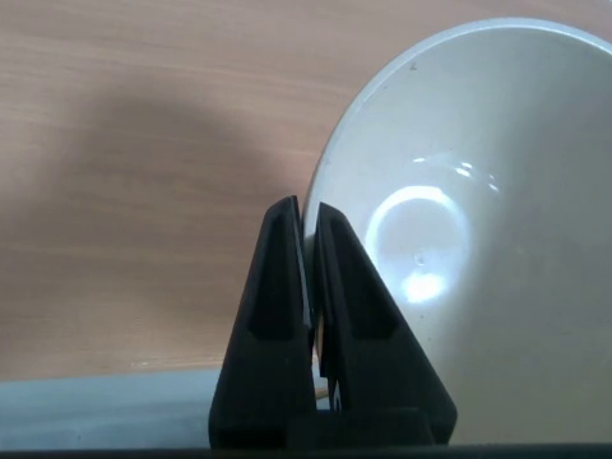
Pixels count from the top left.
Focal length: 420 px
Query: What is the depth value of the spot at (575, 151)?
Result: 16 cm
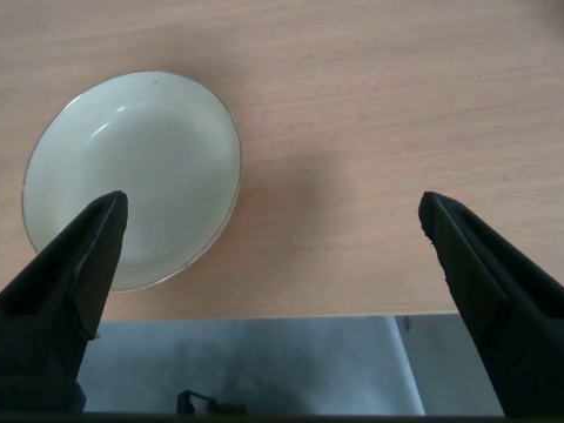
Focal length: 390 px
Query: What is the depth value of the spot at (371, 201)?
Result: 23 cm
